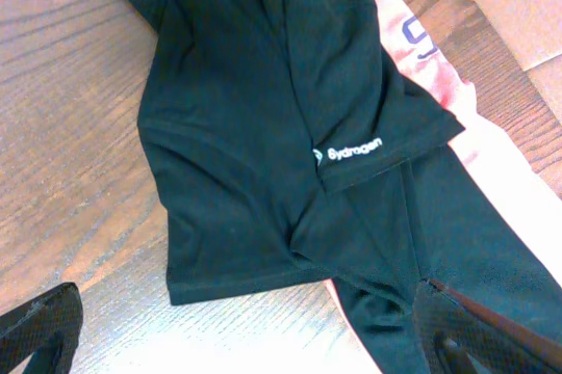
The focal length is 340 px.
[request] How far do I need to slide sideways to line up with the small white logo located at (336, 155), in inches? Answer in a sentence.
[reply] The sideways correction needed to align the end effector with the small white logo located at (336, 155) is 3.2 inches to the right.
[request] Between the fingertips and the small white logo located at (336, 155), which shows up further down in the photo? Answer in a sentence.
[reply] The fingertips are further down in the photo.
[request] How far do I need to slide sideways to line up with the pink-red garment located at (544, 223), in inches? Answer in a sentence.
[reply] The sideways correction needed to align the end effector with the pink-red garment located at (544, 223) is 11.7 inches to the right.
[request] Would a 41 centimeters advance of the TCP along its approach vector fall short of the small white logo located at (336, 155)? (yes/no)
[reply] No.
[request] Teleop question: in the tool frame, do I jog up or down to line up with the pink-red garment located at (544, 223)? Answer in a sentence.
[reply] In the gripper frame, pointing straight at the pink-red garment located at (544, 223) requires the gripper to move down.
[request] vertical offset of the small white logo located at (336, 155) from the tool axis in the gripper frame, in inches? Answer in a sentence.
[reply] The up/down move of the end effector in its own frame that lines it up with the small white logo located at (336, 155) is 1.2 inches down.
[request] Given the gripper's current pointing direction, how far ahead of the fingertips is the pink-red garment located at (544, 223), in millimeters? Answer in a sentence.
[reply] The axial distance from the jaws to the pink-red garment located at (544, 223) is 218 millimeters.
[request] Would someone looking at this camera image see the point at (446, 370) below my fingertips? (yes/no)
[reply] Yes.
